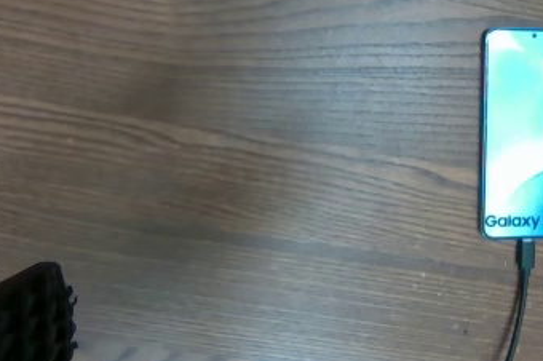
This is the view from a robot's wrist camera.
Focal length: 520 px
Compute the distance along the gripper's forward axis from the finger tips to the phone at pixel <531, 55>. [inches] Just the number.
12
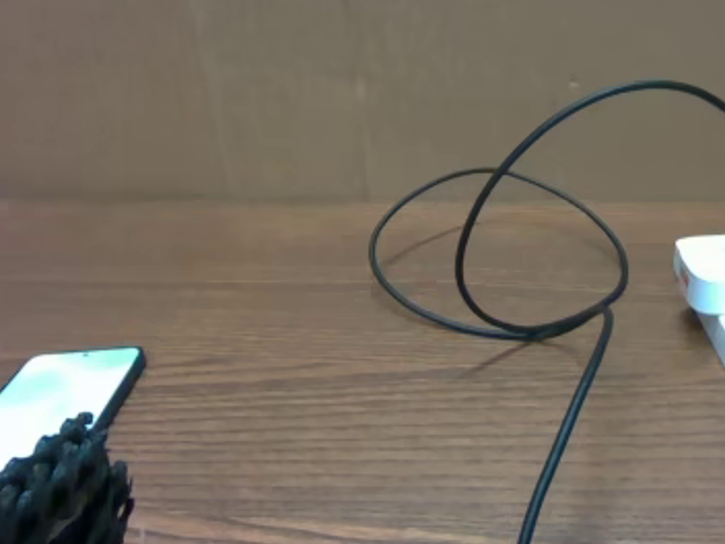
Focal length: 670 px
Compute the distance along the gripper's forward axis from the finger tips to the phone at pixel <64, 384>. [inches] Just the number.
10
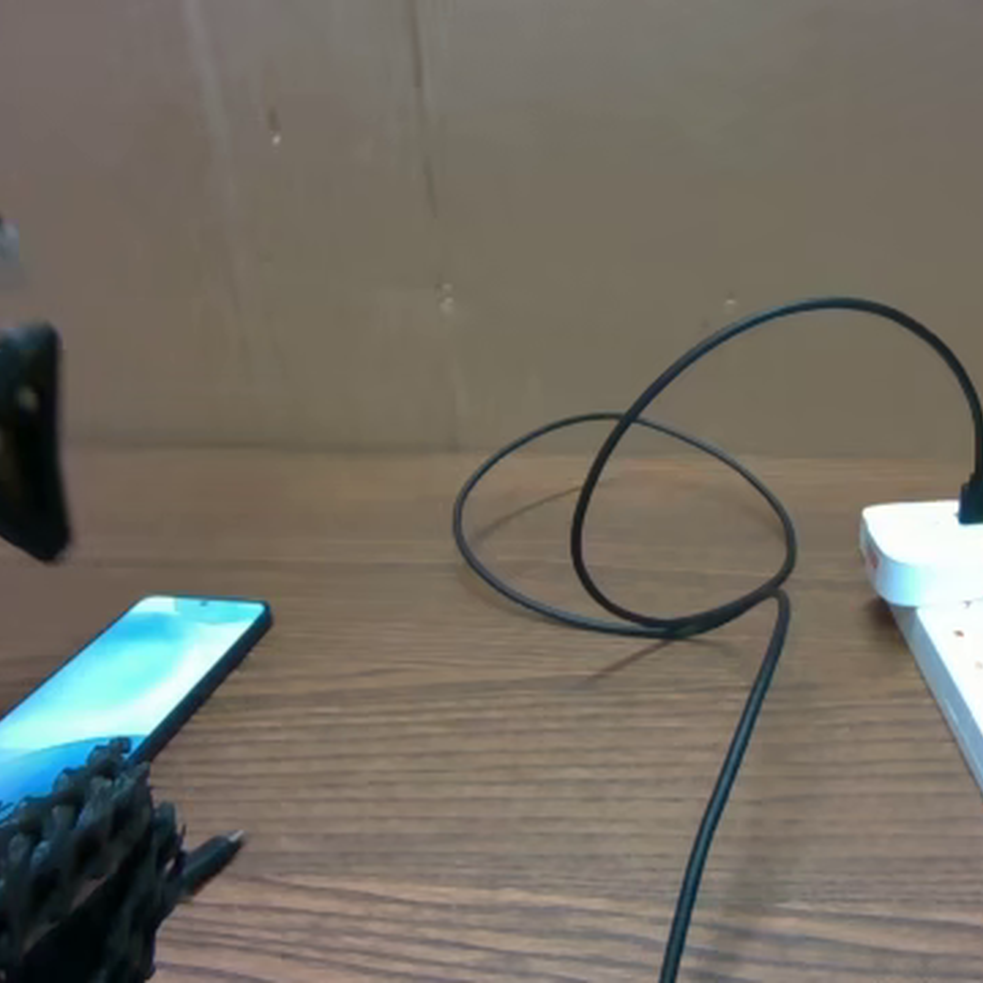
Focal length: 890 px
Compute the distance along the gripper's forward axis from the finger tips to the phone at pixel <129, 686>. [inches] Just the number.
10
